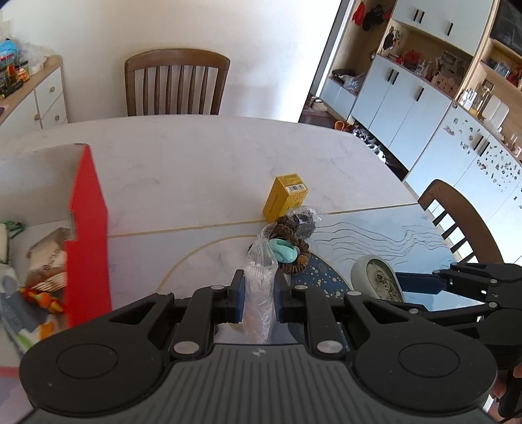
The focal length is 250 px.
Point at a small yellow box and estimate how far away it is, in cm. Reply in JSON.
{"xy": [289, 192], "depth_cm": 27.7}
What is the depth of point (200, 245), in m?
0.28
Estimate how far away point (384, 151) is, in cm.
219.7
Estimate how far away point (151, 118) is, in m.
0.44
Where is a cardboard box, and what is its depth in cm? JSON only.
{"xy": [49, 189], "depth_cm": 20.7}
